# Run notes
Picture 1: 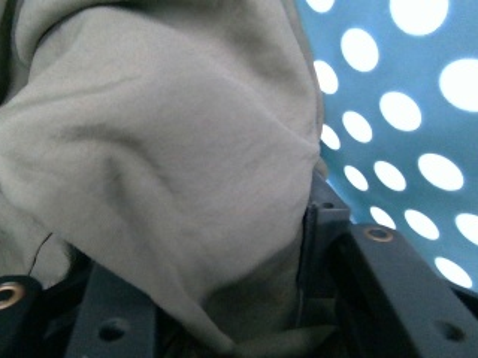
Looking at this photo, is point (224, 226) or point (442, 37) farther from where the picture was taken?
Between point (442, 37) and point (224, 226), the one that lies farther from the camera is point (442, 37).
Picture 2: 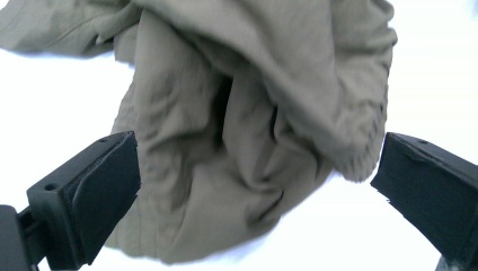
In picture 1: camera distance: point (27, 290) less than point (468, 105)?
Yes
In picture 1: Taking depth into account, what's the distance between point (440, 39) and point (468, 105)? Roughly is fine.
Taking depth into account, point (440, 39) and point (468, 105) are 27 millimeters apart.
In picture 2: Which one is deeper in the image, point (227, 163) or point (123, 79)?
In terms of distance to the camera, between point (123, 79) and point (227, 163) the larger belongs to point (123, 79).
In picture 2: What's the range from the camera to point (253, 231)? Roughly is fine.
Along the camera's viewing axis, point (253, 231) is 150 millimeters out.
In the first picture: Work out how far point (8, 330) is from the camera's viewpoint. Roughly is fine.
The distance between the lens and point (8, 330) is 49 millimeters.
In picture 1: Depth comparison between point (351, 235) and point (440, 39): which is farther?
In terms of distance to the camera, between point (351, 235) and point (440, 39) the larger belongs to point (440, 39).
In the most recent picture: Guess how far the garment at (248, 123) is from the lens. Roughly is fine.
The garment at (248, 123) has a depth from the camera of 142 millimeters.
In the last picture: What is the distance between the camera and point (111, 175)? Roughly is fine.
From where the picture was taken, point (111, 175) is about 75 millimeters away.
